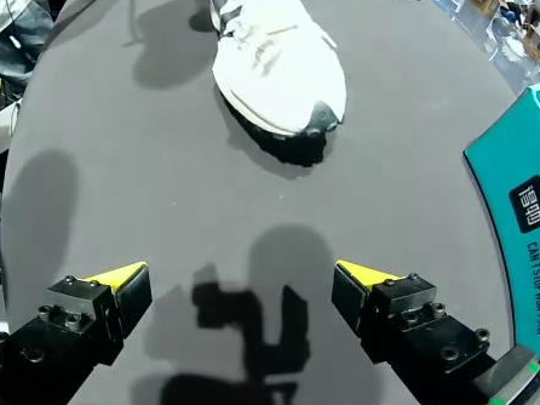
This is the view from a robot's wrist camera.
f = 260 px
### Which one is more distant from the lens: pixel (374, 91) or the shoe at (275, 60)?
Pixel (374, 91)

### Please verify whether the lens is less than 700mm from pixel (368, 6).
Yes

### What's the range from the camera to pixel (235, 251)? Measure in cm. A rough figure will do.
22cm

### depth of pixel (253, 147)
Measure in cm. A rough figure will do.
25cm

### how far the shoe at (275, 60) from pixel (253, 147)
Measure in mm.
91mm

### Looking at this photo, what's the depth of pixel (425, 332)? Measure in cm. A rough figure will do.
6cm

